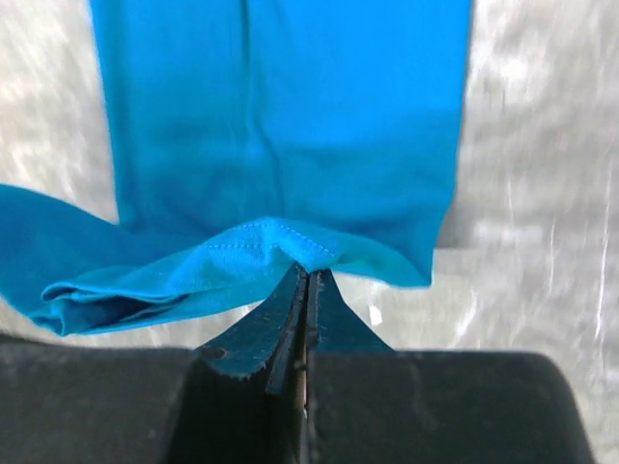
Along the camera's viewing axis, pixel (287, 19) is 0.23 m out.
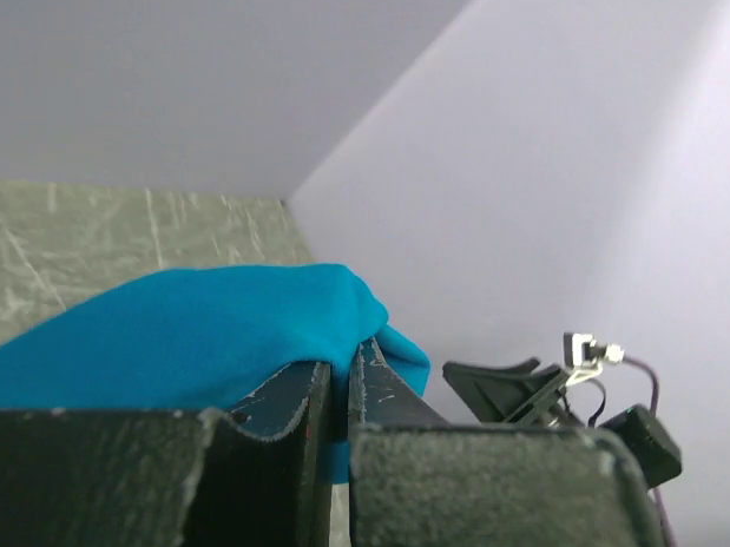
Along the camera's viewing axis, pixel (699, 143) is 0.66 m out.
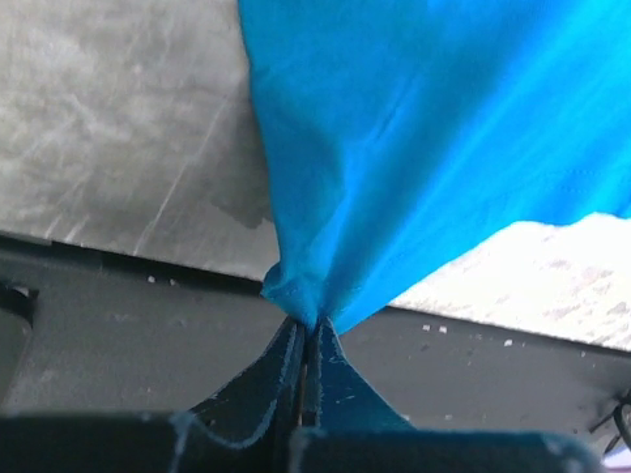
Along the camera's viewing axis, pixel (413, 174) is 0.15 m out.
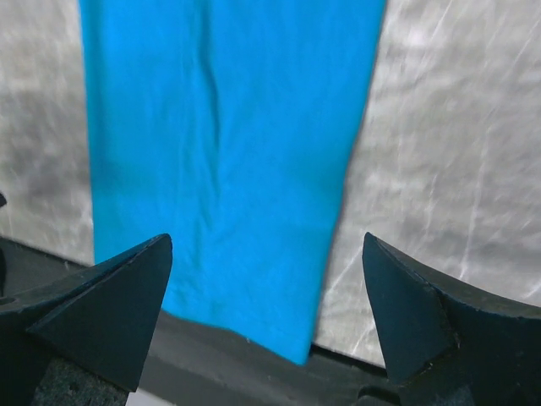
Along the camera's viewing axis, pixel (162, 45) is 0.23 m out.
